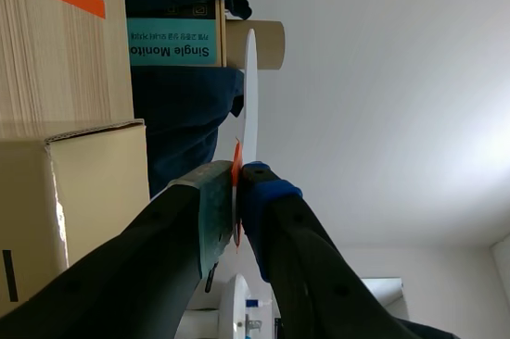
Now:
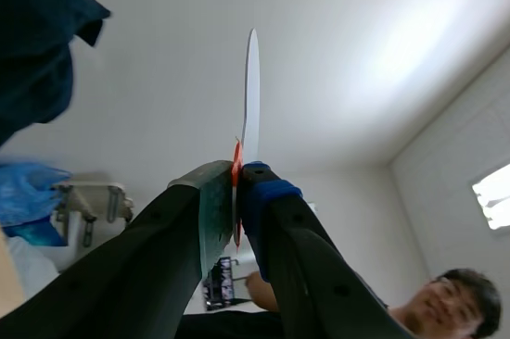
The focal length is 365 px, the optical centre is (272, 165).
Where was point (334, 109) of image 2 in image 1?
[436, 184]
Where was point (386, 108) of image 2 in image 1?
[494, 188]
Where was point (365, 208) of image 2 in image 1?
[461, 294]
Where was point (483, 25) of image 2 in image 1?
out of view
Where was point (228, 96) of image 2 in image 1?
[329, 162]
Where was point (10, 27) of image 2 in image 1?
[188, 103]
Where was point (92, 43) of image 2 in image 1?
[236, 114]
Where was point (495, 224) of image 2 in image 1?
out of view
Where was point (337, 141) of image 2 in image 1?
[435, 216]
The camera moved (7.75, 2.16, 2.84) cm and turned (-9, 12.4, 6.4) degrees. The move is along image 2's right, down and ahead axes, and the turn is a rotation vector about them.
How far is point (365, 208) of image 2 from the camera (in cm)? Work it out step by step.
Same point in image 1: (461, 294)
Lens distortion: small
With the camera's turn undone = (461, 294) rotated by (9, -12.4, -6.4) degrees = (373, 210)
Parallax in x = 373 - 365 = 8 px, too small to triangulate
Estimated depth ≈ 256.2 cm
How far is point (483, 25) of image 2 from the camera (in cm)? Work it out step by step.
Same point in image 1: out of view, so can't triangulate
Estimated depth ≈ 138.3 cm
